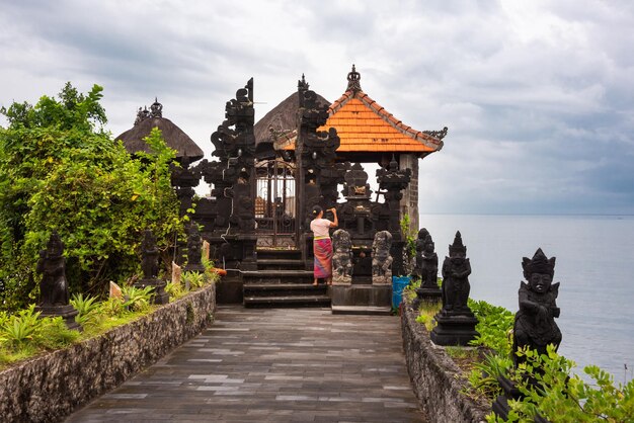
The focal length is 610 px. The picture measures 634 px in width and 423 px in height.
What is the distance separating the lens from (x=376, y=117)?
75.6 feet

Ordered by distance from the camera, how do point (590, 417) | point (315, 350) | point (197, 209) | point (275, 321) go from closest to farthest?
point (590, 417), point (315, 350), point (275, 321), point (197, 209)

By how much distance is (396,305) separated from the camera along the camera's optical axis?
44.2ft

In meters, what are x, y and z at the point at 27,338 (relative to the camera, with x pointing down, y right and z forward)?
(1.19, -2.72, 5.77)

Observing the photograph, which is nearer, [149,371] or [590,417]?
[590,417]

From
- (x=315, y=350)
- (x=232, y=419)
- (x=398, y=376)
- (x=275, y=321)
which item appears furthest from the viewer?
(x=275, y=321)

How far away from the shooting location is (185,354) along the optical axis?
9414mm

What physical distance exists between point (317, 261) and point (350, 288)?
4.68 feet

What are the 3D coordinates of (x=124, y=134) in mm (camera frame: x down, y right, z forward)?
(-3502, -8720, 27750)

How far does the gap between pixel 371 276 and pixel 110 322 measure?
25.9 ft

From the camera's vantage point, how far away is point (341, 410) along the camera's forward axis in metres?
6.66

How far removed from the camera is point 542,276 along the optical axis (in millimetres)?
4152

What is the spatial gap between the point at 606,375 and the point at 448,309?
349cm

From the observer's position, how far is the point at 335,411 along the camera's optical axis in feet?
21.7

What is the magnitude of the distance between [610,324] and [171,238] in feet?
112

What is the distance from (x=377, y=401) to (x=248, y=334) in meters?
4.56

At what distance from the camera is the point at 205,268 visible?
44.4ft

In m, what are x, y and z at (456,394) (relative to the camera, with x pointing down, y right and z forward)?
(1.47, 1.12, 4.93)

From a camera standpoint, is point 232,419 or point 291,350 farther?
point 291,350

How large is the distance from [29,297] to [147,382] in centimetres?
700

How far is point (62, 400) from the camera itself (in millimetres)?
6047

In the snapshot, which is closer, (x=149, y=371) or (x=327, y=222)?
(x=149, y=371)

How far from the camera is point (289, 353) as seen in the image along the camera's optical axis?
9547 millimetres
